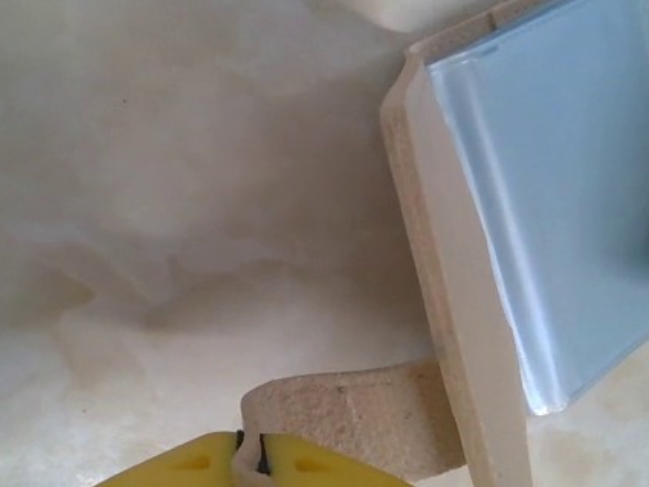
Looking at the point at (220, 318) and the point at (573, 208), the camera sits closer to the point at (220, 318).
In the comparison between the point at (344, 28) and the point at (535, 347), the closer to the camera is the point at (344, 28).
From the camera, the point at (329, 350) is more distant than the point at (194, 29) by 22 mm.
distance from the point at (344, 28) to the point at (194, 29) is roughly 35 mm
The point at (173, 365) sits 126 mm from the camera.
